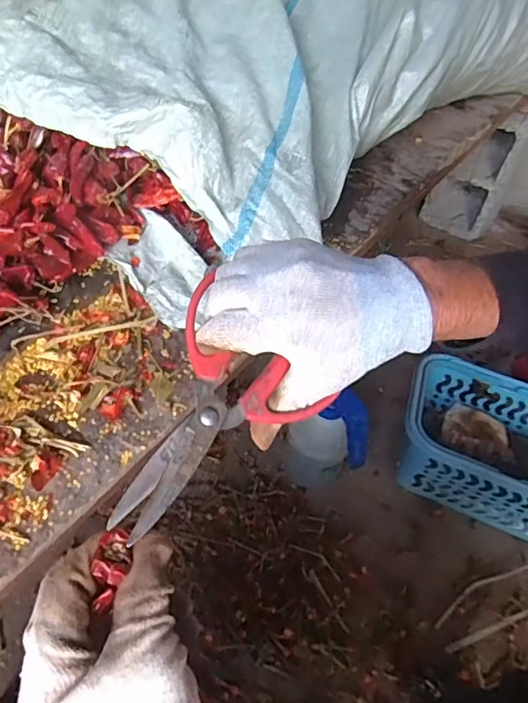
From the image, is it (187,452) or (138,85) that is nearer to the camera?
(187,452)

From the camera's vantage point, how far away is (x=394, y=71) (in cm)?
78.3

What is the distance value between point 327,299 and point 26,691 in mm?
226

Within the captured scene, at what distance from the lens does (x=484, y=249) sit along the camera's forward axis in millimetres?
1755

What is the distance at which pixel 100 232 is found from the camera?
2.064 feet

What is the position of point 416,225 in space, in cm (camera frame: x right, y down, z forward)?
(45.4, -39.8, 165.7)

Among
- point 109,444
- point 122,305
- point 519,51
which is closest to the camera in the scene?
point 109,444

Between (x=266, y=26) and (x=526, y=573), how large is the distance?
3.227ft

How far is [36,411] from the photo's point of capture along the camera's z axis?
50.4 cm

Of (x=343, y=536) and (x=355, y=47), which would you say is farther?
(x=343, y=536)

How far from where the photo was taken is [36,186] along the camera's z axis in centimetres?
62.1

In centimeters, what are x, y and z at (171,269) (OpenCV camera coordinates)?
(-11.8, -10.5, 63.4)

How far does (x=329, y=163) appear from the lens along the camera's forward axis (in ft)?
2.452

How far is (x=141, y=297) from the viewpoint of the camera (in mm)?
611

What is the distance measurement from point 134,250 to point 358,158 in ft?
1.557

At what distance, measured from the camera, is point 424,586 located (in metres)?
0.931

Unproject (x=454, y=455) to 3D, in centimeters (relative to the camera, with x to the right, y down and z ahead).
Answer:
(29.3, 15.9, 90.5)

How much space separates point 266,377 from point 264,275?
0.061 meters

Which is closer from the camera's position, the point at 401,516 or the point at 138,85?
the point at 138,85

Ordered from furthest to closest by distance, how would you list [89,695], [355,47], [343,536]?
[343,536], [355,47], [89,695]

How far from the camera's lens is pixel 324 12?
79.2 cm

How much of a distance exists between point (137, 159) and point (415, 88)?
457 millimetres

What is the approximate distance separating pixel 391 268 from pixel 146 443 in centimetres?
29.5
